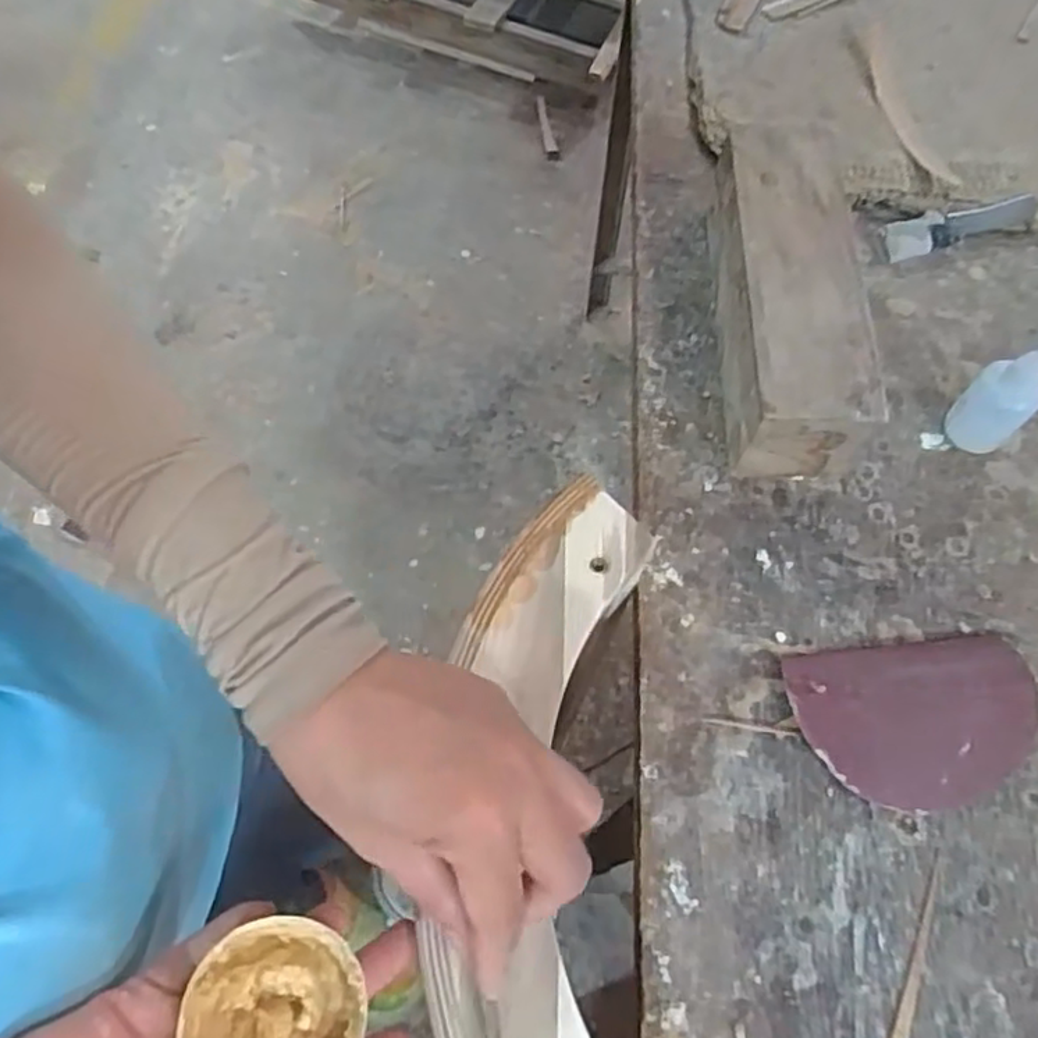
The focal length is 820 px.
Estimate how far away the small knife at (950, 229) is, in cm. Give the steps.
Edge pixels: (882, 245), (1037, 204)
Actual span across the line of sight: about 10.5 cm
Span in the image = sqrt((1037 - 882)^2 + (245 - 204)^2) = 160 px
Depth = focal length * actual span / span in the image = 820 * 10.5 / 160 = 53.8 cm
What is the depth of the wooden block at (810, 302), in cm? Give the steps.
Edge pixels: (783, 129), (810, 477)
Actual span across the line of sight: about 20.2 cm
Span in the image = sqrt((810 - 783)^2 + (477 - 129)^2) = 349 px
Depth = focal length * actual span / span in the image = 820 * 20.2 / 349 = 47.5 cm
